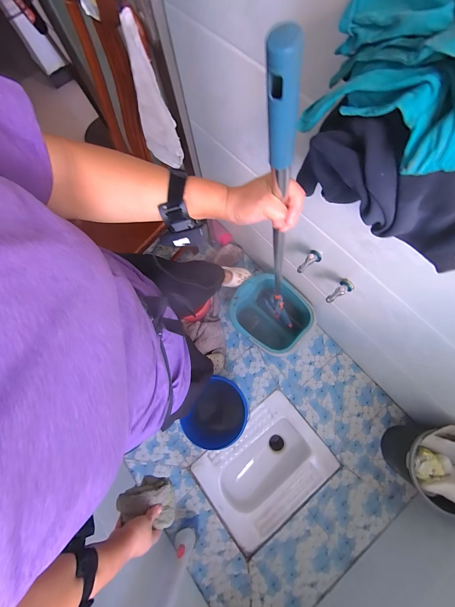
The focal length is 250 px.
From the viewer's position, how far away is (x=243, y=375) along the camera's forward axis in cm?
122.8

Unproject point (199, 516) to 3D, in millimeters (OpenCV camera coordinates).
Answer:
(-119, 911, 1052)

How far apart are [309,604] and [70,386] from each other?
1.399m

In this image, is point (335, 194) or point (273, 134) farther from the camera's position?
point (335, 194)

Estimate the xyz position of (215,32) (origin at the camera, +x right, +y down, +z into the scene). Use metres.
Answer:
(-0.030, -0.666, 0.605)

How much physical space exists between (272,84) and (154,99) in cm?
62.7

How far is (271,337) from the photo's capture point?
3.965 feet

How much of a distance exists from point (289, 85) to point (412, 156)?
162mm

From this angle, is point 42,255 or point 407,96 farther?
point 407,96

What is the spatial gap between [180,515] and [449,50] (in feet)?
4.824

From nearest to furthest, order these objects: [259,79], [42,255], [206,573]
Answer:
1. [42,255]
2. [259,79]
3. [206,573]

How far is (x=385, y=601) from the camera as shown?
0.969 meters

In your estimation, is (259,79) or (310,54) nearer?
(310,54)

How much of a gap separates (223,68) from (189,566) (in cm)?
170.4

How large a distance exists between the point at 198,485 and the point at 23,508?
1.161 m

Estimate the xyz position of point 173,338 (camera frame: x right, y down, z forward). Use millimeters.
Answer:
(-97, 63, 441)

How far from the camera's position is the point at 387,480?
103.0 centimetres

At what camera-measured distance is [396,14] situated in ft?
0.823

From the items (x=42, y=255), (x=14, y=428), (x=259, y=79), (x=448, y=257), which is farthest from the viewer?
(x=259, y=79)

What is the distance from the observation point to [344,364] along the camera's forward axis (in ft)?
3.897

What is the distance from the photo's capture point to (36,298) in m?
0.168

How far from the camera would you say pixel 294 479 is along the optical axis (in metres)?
1.071

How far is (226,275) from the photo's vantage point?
1.147 m
